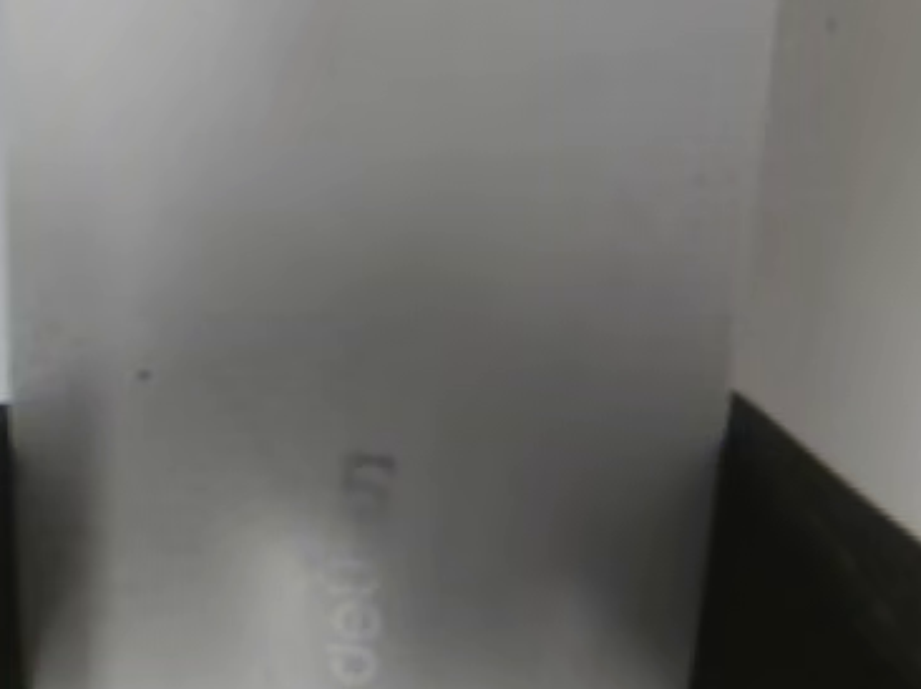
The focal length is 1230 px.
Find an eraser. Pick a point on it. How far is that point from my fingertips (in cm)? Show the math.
Where the fingertips would meet: at (356, 479), depth ≈ 12.1 cm
Eraser: at (378, 220), depth ≈ 10.8 cm
Forward = object depth - fingertip depth = 10.8 - 12.1 = -1.3 cm
Right of the fingertips ≈ 0.2 cm
Down from the fingertips ≈ -2.6 cm
Distance = √(forward² + right² + down²) = √((-1.3)² + 0.2² + (-2.6)²) = 2.9 cm
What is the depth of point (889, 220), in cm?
18.7
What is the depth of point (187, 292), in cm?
10.9
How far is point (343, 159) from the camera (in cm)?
10.7
